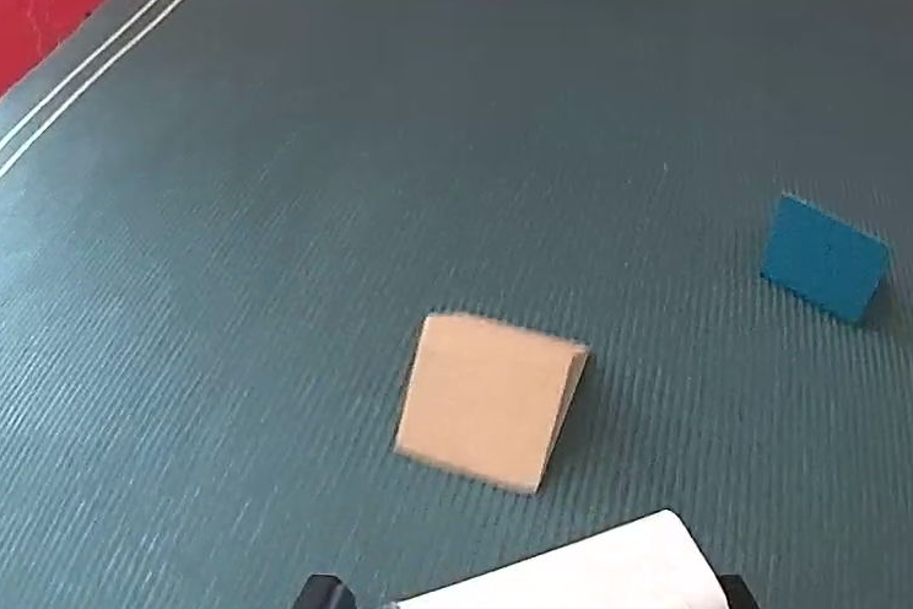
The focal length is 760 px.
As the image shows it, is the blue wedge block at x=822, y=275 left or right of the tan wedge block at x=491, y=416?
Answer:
right
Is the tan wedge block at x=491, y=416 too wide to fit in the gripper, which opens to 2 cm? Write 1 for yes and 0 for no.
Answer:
1
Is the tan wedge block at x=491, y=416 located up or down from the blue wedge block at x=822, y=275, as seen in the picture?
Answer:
down
